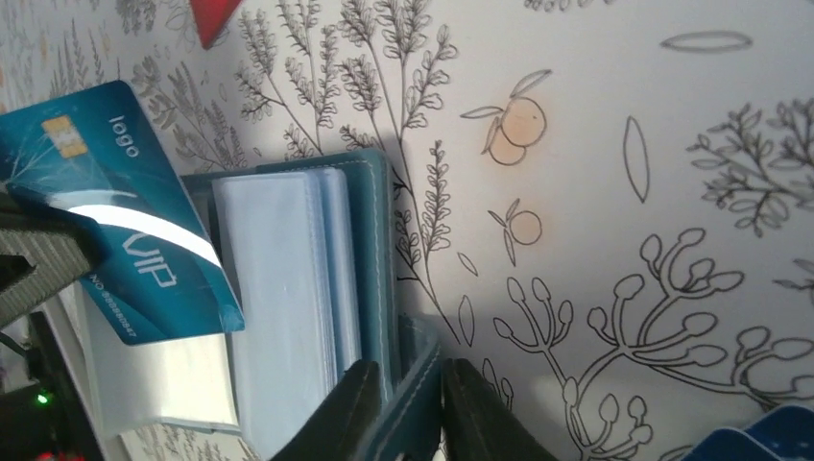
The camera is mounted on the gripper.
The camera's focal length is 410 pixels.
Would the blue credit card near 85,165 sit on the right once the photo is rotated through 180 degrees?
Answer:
yes
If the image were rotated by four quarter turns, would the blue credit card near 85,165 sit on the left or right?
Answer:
left
